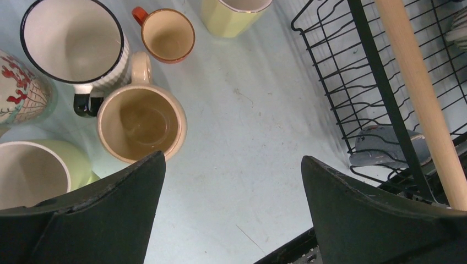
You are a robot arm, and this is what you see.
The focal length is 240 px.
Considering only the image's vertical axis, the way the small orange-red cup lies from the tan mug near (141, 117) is up.
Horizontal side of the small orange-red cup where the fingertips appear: right
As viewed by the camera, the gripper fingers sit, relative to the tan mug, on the right.
